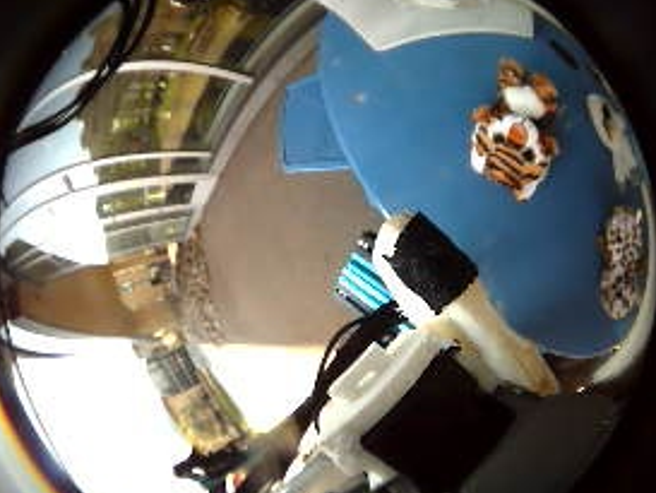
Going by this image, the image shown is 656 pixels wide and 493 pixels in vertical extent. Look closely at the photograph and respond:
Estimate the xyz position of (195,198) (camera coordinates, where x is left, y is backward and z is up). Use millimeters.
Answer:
(2099, -2464, 797)

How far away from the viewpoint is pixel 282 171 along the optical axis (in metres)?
1.472

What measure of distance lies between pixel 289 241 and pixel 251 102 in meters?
1.390

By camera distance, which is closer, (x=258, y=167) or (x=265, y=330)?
(x=258, y=167)

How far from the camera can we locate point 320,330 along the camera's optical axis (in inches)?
61.58

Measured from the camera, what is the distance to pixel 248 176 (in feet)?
5.896

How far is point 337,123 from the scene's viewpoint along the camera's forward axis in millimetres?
317

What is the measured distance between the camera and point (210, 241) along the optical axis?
2917mm

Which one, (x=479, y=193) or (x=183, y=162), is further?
(x=183, y=162)

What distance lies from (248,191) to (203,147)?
84.2 cm

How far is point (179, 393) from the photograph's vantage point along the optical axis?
3.629m

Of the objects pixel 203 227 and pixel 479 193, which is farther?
pixel 203 227

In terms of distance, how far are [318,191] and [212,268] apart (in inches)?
115.48

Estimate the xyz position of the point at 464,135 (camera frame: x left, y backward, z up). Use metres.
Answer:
(-0.195, -0.197, 0.160)

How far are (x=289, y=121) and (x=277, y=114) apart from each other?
34.11 inches

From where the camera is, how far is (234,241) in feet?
7.493

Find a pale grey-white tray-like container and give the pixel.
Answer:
[433, 10]

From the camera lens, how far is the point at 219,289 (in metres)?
3.107
